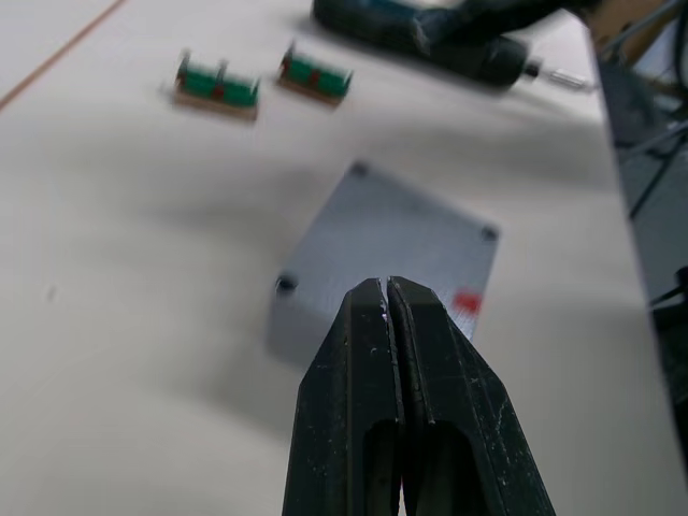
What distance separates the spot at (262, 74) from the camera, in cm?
29 centimeters
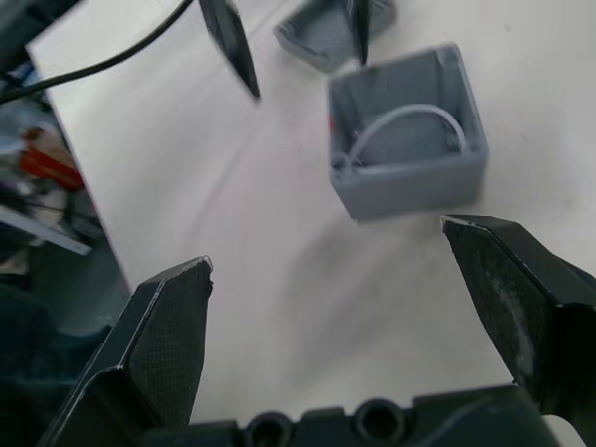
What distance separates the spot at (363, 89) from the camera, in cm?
19 centimeters
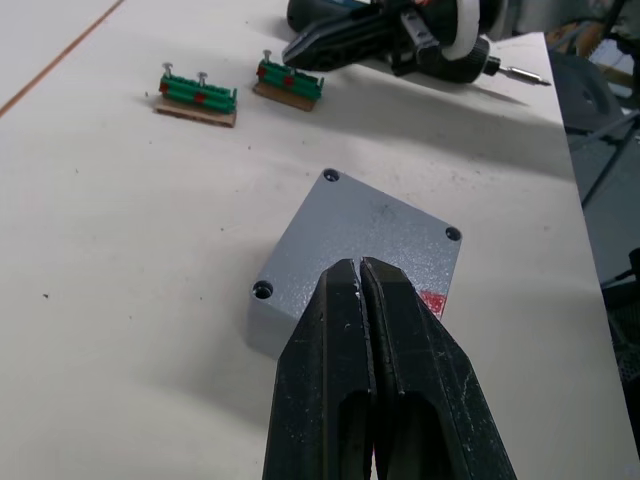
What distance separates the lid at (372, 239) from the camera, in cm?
17 centimeters
